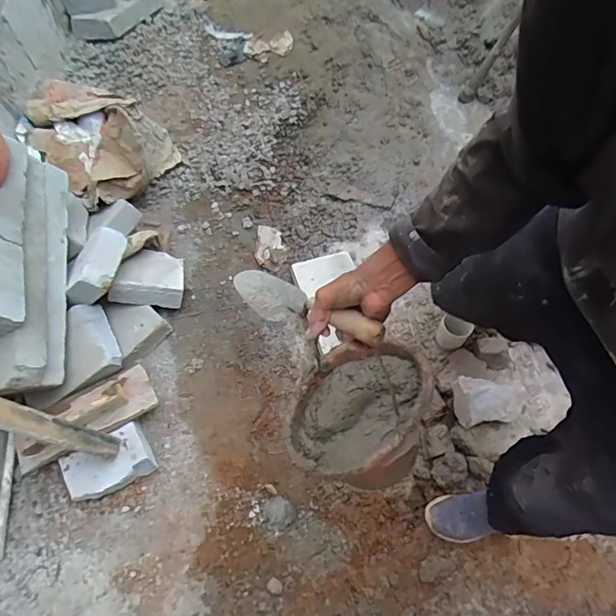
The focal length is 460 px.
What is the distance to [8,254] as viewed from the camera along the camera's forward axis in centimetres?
105.7

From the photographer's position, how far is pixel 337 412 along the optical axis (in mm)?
857

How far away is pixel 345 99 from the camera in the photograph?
6.216ft

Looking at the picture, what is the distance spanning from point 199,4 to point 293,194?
130.4 centimetres

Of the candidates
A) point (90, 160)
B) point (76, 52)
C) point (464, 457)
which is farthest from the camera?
point (76, 52)

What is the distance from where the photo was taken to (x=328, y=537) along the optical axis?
117.6 centimetres

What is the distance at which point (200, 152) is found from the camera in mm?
1712

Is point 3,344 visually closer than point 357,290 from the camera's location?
No

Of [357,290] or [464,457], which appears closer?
[357,290]

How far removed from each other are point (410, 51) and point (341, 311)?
190.3 centimetres

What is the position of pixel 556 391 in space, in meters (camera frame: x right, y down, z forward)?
(0.717, 0.241, 1.331)

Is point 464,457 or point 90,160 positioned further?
point 90,160

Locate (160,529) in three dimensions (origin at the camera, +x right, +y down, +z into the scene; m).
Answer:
(-0.359, 0.539, 1.123)

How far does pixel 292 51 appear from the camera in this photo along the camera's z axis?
2012mm

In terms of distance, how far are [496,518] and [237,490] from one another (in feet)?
2.042

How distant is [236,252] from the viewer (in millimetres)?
1526

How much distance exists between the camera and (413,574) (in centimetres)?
111.9

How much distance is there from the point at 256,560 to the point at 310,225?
1066mm

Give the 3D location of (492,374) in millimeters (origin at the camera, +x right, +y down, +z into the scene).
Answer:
(552, 200, 1384)

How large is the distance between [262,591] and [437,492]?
1.649 feet

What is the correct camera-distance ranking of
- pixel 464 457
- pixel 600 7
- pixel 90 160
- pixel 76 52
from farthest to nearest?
pixel 76 52
pixel 90 160
pixel 464 457
pixel 600 7

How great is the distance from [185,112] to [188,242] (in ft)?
2.127

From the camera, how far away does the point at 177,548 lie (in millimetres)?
1107
